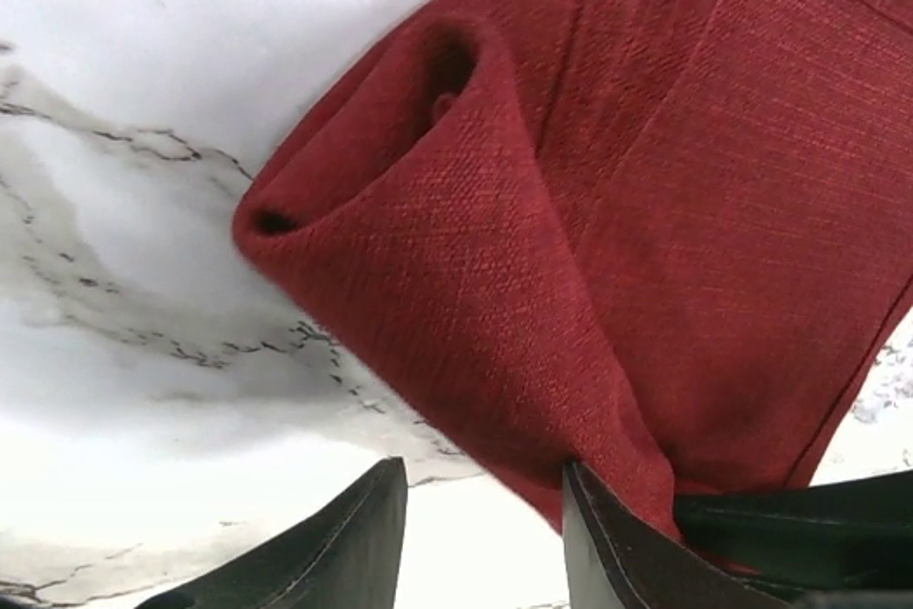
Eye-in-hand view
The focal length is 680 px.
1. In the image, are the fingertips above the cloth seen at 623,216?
No.
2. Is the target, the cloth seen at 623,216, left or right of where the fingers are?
I'm going with right.
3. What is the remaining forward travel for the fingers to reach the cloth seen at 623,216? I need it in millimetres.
That'd be 57 mm.
